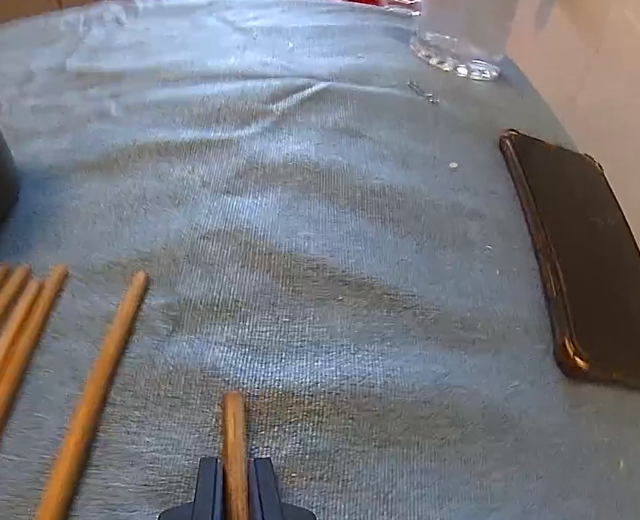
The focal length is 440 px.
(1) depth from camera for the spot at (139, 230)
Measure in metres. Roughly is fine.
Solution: Roughly 0.17 metres.
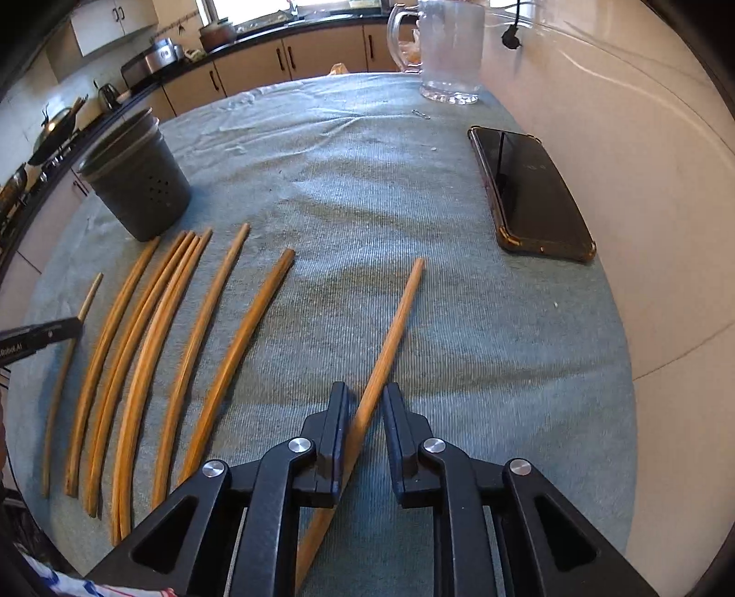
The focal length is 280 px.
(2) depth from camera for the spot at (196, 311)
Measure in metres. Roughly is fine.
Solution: Roughly 0.16 metres.
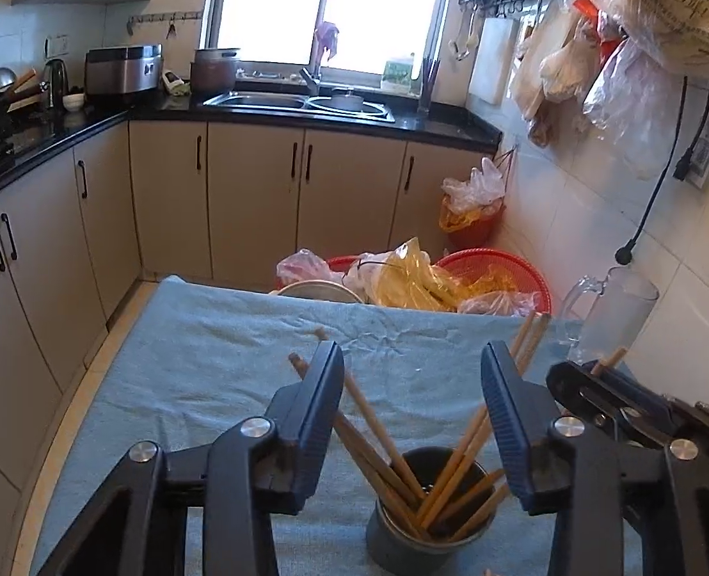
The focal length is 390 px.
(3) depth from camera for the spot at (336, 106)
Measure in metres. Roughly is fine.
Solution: Roughly 1.44 metres.
